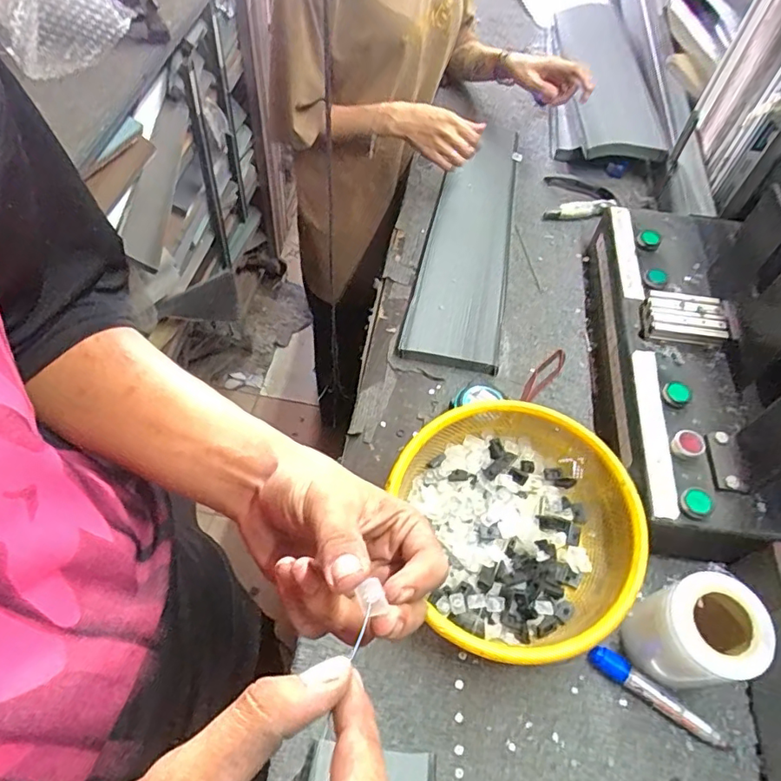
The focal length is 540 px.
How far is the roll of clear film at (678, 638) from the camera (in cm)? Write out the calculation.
Edges: (620, 632), (775, 632)
True span across the view ~ 13.4 cm
Span in pixels = 775 - 620 = 155 px
Distance from the camera = focal length * true span / span in pixels = 540 * 13.4 / 155 = 46.7 cm
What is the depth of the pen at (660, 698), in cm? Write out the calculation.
Edges: (590, 651), (729, 746)
True span across the view ~ 15.0 cm
Span in pixels = sqrt((729 - 590)**2 + (746 - 651)**2) = 168 px
Distance from the camera = focal length * true span / span in pixels = 540 * 15.0 / 168 = 48.2 cm
